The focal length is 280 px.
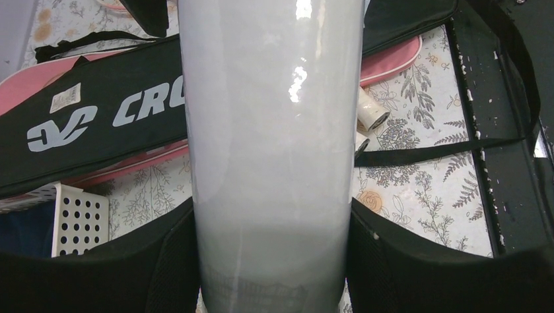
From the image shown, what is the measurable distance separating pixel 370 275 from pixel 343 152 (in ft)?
0.135

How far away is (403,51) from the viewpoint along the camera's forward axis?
342 millimetres

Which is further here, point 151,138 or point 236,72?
point 151,138

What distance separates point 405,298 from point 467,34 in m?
0.394

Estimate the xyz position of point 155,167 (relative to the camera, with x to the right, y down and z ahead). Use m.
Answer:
(-0.170, 0.016, 0.398)

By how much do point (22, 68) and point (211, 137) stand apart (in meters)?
0.640

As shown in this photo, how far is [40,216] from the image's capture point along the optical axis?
35.8 cm

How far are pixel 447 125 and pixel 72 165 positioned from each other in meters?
0.434

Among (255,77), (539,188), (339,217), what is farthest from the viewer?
(539,188)

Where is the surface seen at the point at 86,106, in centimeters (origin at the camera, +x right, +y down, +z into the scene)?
(-28.0, -7.4, 41.5)

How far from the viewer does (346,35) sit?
0.270ft

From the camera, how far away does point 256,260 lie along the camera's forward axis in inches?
3.61

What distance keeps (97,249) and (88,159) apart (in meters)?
0.309

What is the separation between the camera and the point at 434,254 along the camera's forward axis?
6.7 centimetres

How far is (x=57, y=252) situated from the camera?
30.4 cm

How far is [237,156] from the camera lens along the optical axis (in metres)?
0.084

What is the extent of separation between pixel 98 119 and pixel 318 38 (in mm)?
417

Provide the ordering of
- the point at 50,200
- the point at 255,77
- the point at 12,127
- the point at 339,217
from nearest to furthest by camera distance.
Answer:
the point at 255,77
the point at 339,217
the point at 50,200
the point at 12,127

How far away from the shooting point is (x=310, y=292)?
0.099m

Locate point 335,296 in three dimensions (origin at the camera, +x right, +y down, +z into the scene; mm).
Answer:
(22, 53, 106)

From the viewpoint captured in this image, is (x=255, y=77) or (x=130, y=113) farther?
(x=130, y=113)

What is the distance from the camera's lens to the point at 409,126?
1.100 ft

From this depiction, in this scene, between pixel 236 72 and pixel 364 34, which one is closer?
pixel 236 72
